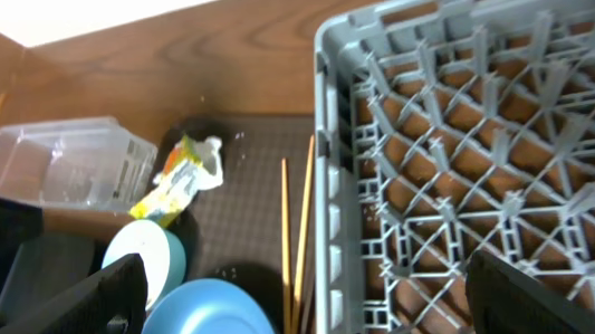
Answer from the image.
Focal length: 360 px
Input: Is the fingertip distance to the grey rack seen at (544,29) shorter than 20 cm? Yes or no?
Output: No
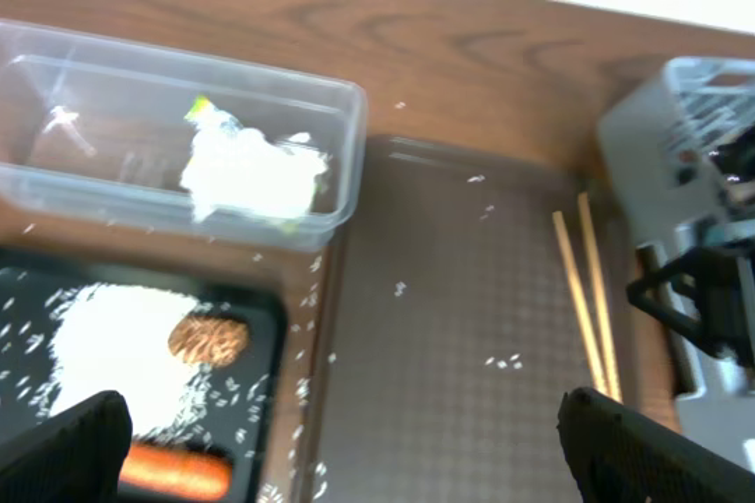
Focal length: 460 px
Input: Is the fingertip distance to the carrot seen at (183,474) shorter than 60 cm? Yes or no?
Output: Yes
